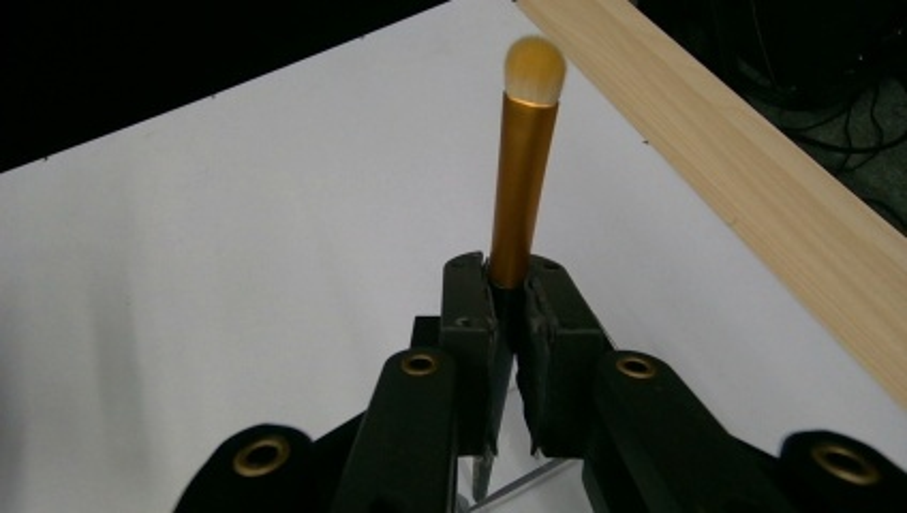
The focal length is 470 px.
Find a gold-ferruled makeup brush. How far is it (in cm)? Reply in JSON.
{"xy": [537, 67], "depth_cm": 7.1}
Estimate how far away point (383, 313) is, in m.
0.262
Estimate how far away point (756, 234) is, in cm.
28.9
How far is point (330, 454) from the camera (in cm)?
6.2
